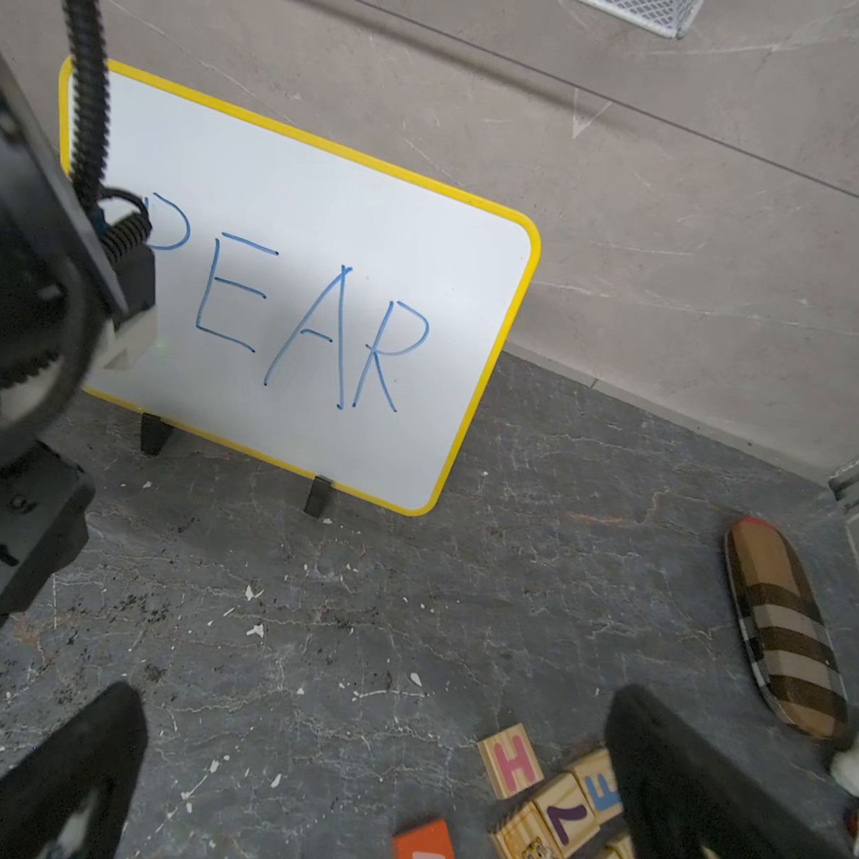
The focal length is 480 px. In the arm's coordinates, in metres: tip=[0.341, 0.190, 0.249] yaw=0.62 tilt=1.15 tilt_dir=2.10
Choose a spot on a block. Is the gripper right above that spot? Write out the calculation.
Block: at (507, 753)
Where the gripper would land: (298, 796)
Gap right in the image ≈ 0.125 m
Gap up in the image ≈ 0.022 m
Image right, in the arm's axes = (cos(yaw), sin(yaw)) = (cos(0.62), sin(0.62)) = (0.814, 0.581)
Image up, in the arm's axes = (-sin(yaw), cos(yaw)) = (-0.581, 0.814)
Move = gap right * image right + gap up * image up = 0.125 * (0.814, 0.581) + 0.022 * (-0.581, 0.814) = (0.089, 0.091) m
Goal = tip + move = (0.341, 0.190) + (0.089, 0.091) = (0.430, 0.281) m
Length of the move = sqrt(0.089^2 + 0.091^2) = 0.127 m
Lined up (within 0.02 m)? 0.127 >= 0.02, so no
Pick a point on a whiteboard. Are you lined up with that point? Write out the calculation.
Whiteboard: at (346, 278)
Where the gripper would land: (298, 796)
Gap right in the image ≈ -0.013 m (as if seen from straight overhead; perspective puts the point's pixel right of the landing spot)
Gap up in the image ≈ 0.240 m
Image right, in the arm's axes = (cos(yaw), sin(yaw)) = (cos(0.62), sin(0.62)) = (0.814, 0.581)
Image up, in the arm's axes = (-sin(yaw), cos(yaw)) = (-0.581, 0.814)
Move = gap right * image right + gap up * image up = -0.013 * (0.814, 0.581) + 0.240 * (-0.581, 0.814) = (-0.150, 0.188) m
Goal = tip + move = (0.341, 0.190) + (-0.150, 0.188) = (0.191, 0.378) m
Length of the move = sqrt((-0.150)^2 + 0.188^2) = 0.241 m
Lined up (within 0.02 m)? 0.241 >= 0.02, so no
